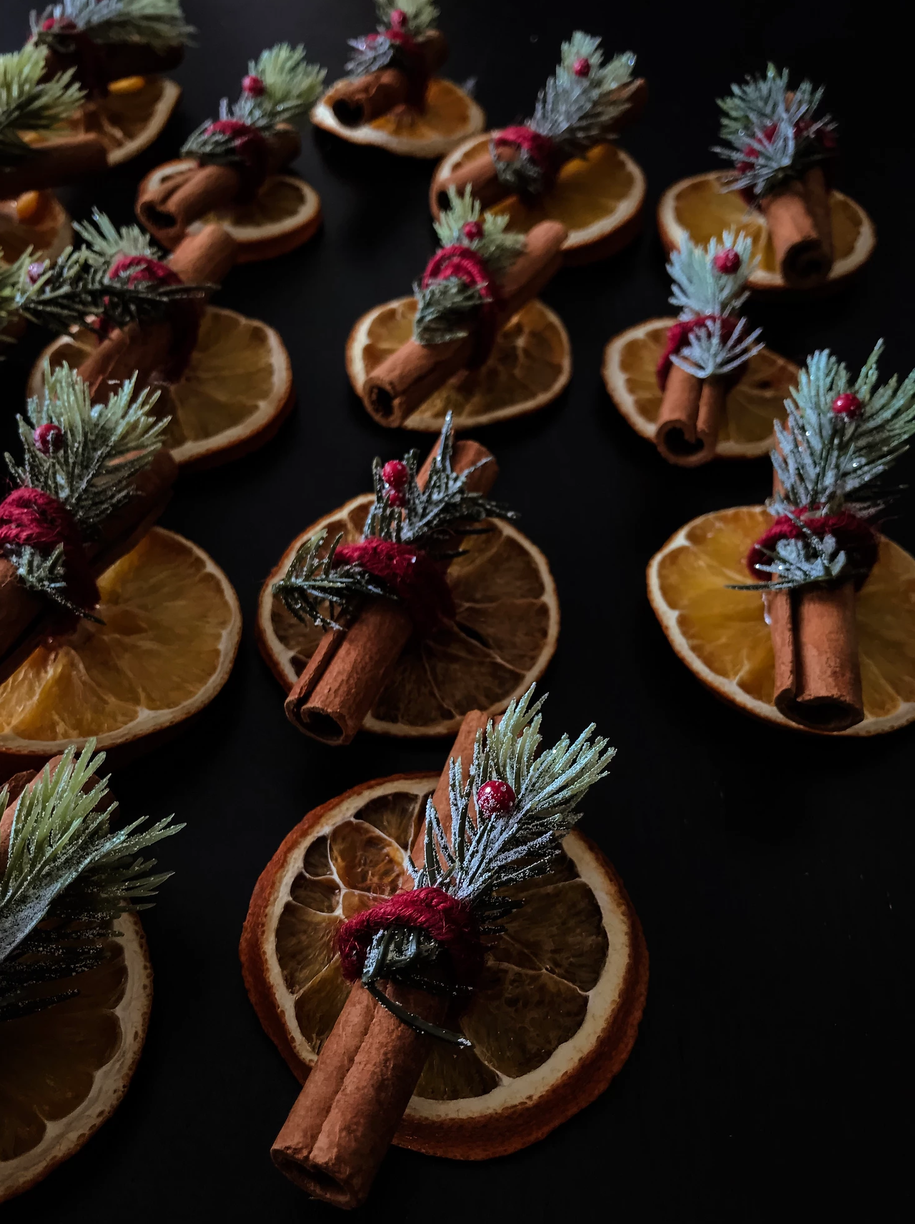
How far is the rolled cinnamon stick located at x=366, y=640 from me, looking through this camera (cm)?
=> That's 30.6 cm.
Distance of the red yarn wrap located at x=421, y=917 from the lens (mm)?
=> Its depth is about 265 mm.
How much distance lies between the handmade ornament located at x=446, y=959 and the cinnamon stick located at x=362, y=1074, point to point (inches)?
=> ~0.9 in
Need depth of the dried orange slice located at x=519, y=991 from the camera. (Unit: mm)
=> Roughly 281 mm from the viewpoint.
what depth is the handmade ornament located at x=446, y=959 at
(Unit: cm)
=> About 26.9 cm from the camera.
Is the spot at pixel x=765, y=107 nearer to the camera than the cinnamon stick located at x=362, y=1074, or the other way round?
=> The cinnamon stick located at x=362, y=1074 sits closer.
